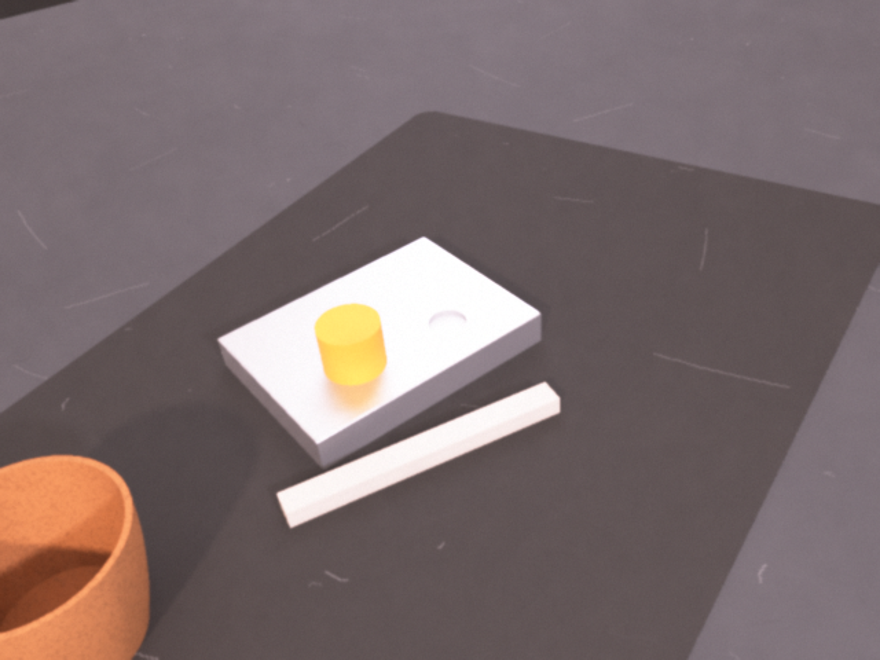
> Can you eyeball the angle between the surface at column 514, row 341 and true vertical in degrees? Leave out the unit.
0
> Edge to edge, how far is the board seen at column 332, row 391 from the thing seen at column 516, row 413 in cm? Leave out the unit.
0.8
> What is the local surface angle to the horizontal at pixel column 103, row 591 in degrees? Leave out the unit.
86
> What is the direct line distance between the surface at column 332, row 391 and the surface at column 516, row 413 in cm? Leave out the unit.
6.3
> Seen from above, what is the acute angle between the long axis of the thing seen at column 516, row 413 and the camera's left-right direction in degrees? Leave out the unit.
26
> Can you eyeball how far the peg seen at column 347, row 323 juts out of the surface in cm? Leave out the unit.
1.8
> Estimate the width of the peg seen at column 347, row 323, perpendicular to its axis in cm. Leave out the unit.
2.3
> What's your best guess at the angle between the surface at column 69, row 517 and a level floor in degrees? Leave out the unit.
79
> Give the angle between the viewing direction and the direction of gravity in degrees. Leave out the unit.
51
